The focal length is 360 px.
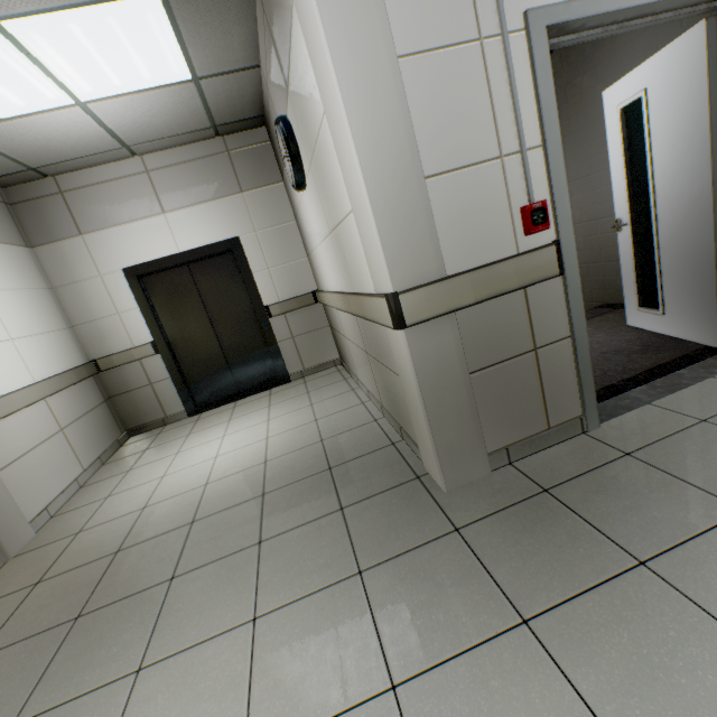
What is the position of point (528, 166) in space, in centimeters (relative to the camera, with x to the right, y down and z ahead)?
(83, -94, 176)

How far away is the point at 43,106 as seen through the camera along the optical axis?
3.00m

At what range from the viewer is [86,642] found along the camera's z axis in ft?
5.71

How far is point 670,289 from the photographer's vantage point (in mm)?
2896

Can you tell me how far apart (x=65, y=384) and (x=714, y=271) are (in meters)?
5.94

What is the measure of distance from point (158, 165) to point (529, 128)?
174 inches

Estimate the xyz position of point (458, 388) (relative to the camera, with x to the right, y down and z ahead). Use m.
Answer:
(0.53, 0.16, 1.90)

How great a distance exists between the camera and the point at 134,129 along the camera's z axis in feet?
12.3

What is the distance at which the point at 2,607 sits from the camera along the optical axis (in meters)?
2.19

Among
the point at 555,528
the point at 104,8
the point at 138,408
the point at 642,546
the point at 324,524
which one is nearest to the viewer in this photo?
the point at 642,546

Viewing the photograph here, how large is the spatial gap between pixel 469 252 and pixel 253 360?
13.2 ft

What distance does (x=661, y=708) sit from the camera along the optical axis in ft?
3.14

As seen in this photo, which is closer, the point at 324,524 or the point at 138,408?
the point at 324,524

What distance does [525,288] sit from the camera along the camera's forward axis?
1908 mm

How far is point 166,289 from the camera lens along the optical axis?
15.7ft

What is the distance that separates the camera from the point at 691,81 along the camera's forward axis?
228cm

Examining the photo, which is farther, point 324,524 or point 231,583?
point 324,524

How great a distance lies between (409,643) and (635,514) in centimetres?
109

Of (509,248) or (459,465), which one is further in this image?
(459,465)

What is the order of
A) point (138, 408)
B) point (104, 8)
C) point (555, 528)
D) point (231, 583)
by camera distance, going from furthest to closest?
point (138, 408) > point (104, 8) > point (231, 583) > point (555, 528)

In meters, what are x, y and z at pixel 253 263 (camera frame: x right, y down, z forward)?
(-1.42, -1.28, 4.86)

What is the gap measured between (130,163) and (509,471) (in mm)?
5245

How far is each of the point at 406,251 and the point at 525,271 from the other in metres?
0.65
